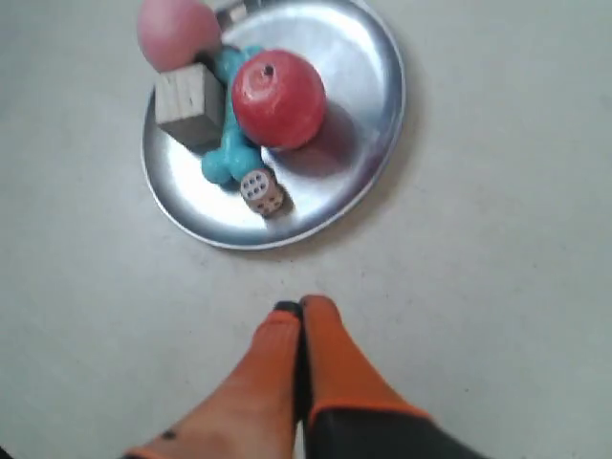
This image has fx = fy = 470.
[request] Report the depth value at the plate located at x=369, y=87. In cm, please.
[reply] 42.0
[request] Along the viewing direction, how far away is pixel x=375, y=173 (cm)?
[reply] 38.4
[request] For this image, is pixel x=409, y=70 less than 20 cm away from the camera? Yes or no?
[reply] No
